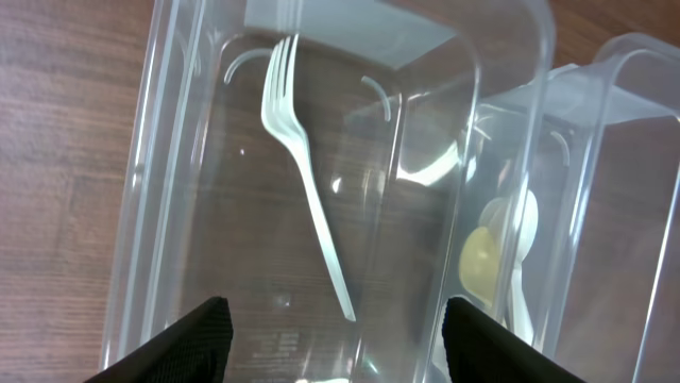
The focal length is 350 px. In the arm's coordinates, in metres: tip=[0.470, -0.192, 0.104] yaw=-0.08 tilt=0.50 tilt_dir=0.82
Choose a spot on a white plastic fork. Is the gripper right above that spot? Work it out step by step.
White plastic fork: at (284, 128)
Going straight down, the gripper lands at: (277, 236)
Offset right in the image ≈ 0.003 m
Offset up in the image ≈ 0.062 m
Image right, in the arm's axes = (cos(yaw), sin(yaw)) = (cos(-0.08), sin(-0.08)) = (0.997, -0.080)
Image up, in the arm's axes = (-sin(yaw), cos(yaw)) = (0.080, 0.997)
Move = offset right · image right + offset up · image up = 0.003 · (0.997, -0.080) + 0.062 · (0.080, 0.997) = (0.008, 0.062) m
New position = tip + move = (0.470, -0.192) + (0.008, 0.062) = (0.478, -0.130) m
Length of the move = √(0.008² + 0.062²) = 0.063 m
Lined up (within 0.02 m)? 0.063 ≥ 0.02, so no
